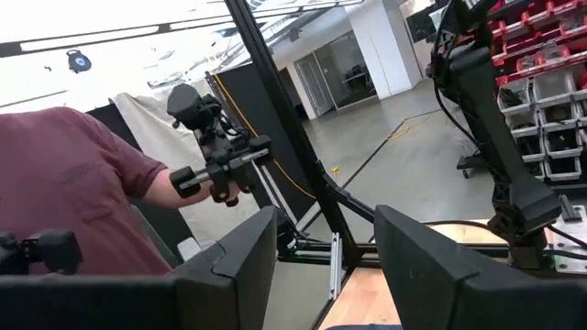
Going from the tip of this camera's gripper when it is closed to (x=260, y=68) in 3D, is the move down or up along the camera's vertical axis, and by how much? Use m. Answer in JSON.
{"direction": "up", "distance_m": 0.235}

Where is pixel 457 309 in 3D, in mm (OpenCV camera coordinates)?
(33, 29, 60)

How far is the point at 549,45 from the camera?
166.5cm

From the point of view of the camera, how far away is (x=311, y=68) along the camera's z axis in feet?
20.312

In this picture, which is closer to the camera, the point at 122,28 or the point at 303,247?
the point at 303,247

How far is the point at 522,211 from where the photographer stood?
0.466m

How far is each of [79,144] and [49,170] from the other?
7.7 cm

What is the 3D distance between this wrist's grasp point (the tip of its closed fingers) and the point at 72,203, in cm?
53.3

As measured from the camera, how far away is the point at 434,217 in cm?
229.3

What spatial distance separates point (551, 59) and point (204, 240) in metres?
2.607

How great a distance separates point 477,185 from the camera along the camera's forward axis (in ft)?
7.925

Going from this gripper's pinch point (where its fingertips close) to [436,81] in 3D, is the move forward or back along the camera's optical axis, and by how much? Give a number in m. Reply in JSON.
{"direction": "forward", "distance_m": 0.379}

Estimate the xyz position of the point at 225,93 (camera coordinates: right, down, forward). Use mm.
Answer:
(-669, -722, 2864)

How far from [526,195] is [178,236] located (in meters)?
2.192

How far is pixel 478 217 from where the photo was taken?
205.1 centimetres

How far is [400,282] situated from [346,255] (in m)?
0.712

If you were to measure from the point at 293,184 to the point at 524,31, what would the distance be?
223.2 centimetres

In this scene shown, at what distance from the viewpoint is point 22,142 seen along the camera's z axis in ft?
1.548

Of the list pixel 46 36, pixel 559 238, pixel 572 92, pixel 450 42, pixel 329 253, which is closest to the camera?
pixel 450 42

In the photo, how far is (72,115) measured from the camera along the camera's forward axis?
0.556 m

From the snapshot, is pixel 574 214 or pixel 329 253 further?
pixel 329 253

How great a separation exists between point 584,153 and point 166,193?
230.9 cm

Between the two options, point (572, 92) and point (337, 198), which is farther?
point (572, 92)

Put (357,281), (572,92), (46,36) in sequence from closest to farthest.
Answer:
(357,281)
(572,92)
(46,36)

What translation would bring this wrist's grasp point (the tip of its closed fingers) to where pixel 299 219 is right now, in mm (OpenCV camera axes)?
(43, 529, 3022)

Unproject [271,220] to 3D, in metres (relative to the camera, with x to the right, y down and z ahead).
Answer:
(-0.007, 0.016, 0.091)

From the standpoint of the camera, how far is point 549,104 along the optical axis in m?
1.728
